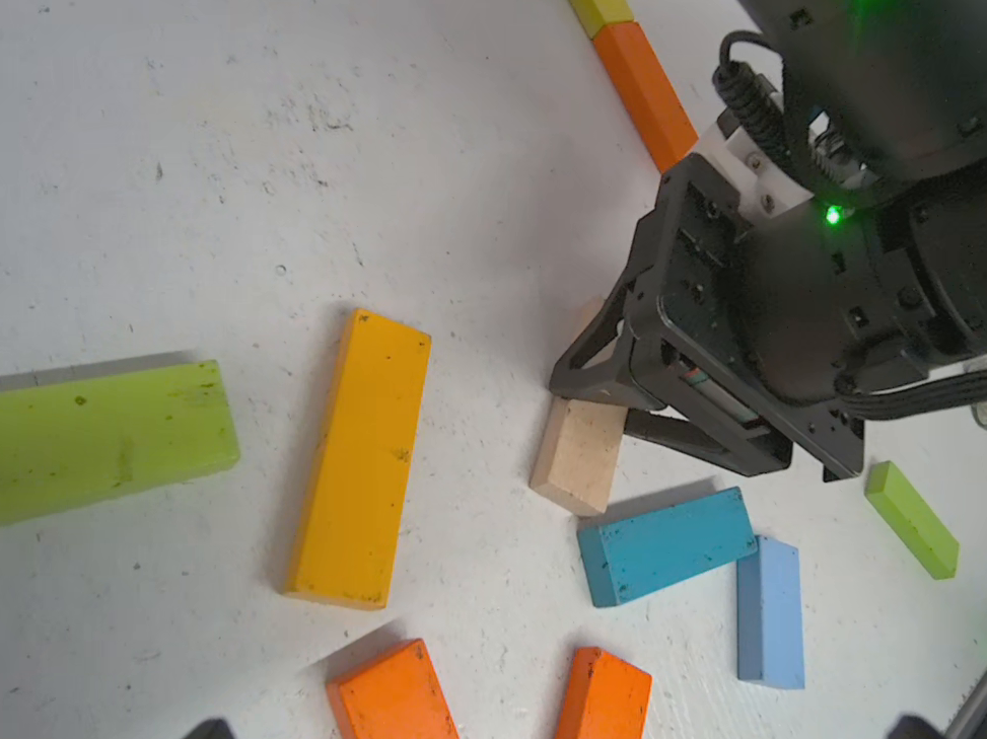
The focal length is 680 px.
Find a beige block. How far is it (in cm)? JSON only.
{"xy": [571, 478], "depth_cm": 27.0}
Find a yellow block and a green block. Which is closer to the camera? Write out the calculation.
Yellow block: at (348, 533), depth ≈ 21.1 cm
Green block: at (84, 441), depth ≈ 18.0 cm
Compare the depths: 18.0 < 21.1
Answer: green block
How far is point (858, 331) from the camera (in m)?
0.187
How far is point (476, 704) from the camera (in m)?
0.232
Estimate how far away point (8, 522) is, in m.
0.174
